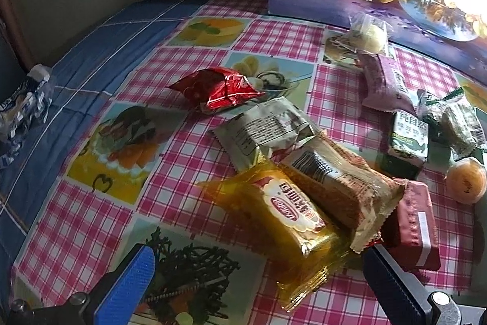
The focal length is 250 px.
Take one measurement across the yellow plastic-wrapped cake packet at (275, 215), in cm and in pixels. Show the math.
True size ≈ 9.5 cm
Endpoints: (245, 171), (322, 283)
Size in the image = √((322 − 245)² + (283 − 171)²) = 136 px
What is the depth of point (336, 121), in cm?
24.5
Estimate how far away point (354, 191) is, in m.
0.155
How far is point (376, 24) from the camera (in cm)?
28.6
